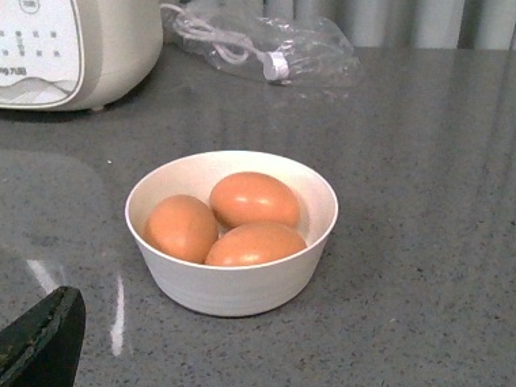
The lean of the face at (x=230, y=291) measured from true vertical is 14°.
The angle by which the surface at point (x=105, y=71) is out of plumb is 7°.
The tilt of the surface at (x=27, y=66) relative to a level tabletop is 88°.
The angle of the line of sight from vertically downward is 57°.
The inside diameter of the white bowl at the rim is 4.2 inches.
